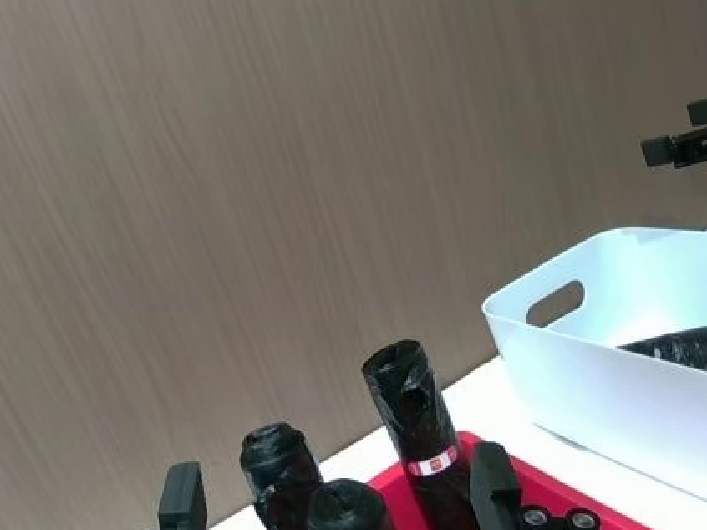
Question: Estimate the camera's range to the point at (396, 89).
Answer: 62 centimeters

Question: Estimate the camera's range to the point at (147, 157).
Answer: 52 centimeters

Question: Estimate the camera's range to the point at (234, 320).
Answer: 57 centimeters

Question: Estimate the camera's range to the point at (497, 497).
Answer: 17 centimeters

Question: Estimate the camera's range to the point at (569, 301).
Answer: 75 centimeters

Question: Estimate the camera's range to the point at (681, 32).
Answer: 79 centimeters

